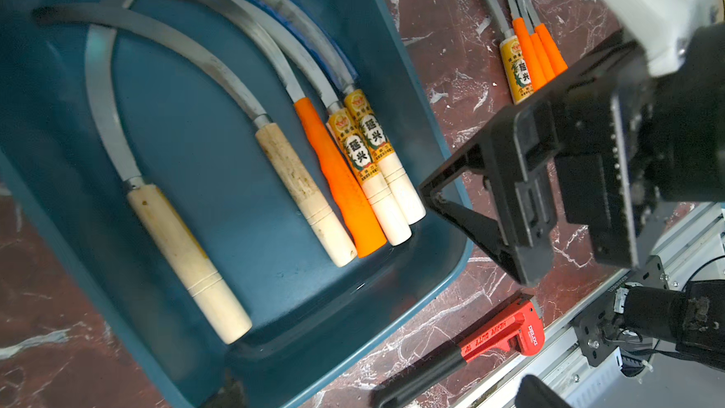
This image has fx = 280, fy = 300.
<question>Checking alignment with the labelled wooden handle at pixel column 202, row 280: does the arm go left or right?
Options: left | right</question>
<answer>left</answer>
<question>How far is the blue tray at pixel column 323, row 311 beyond where the jaws currently end, along the gripper axis?
Options: 9.5 inches | 30.5 inches | 5.3 inches | 17.0 inches</question>
<answer>5.3 inches</answer>
<question>In the left-right direction, how far is the blue tray at pixel column 323, row 311 from the fingers?
Options: 2.1 inches left | 2.1 inches right</question>
<answer>2.1 inches left</answer>
<question>Tell me whether the jaws would still fall short of the labelled wooden handle at pixel column 202, row 280 once pushed 2.6 inches along their axis.
Options: No | Yes</question>
<answer>Yes</answer>
